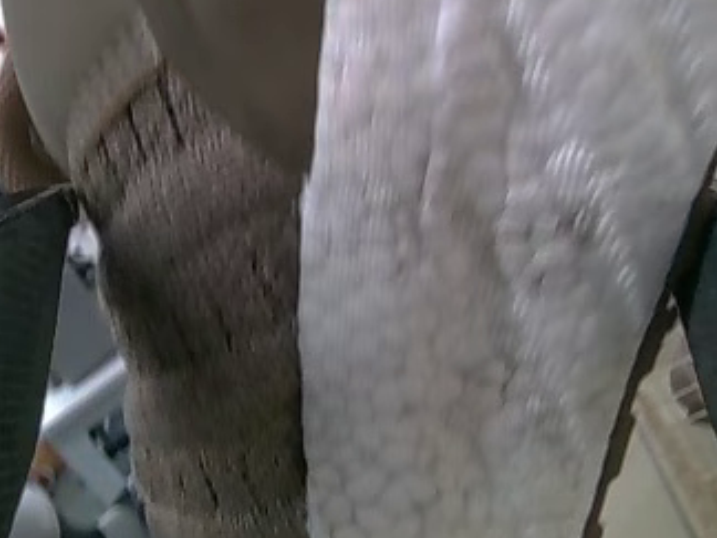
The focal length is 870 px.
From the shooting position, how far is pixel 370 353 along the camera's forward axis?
0.291ft

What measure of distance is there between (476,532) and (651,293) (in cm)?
3.3

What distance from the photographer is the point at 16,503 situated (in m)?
0.083

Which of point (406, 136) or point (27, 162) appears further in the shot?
point (27, 162)

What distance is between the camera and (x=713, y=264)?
3.37 inches

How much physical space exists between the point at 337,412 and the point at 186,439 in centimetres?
2.2

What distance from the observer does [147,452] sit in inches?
4.36

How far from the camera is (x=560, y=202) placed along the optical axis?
0.081 metres

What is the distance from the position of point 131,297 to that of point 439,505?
0.136 feet

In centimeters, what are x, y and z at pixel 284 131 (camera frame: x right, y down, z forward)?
(-0.8, -1.4, 8.9)

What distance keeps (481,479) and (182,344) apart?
0.036m

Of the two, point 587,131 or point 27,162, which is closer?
point 587,131

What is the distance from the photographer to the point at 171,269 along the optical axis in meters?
0.096

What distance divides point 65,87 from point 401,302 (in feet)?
0.155

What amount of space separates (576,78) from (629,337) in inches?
1.13

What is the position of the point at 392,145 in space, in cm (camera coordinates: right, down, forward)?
(0.3, -1.1, 7.9)

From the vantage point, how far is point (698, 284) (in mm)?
87

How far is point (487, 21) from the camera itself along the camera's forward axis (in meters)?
0.074

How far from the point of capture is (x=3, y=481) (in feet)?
0.263

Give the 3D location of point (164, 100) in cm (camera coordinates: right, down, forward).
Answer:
(-2.1, -1.8, 9.1)
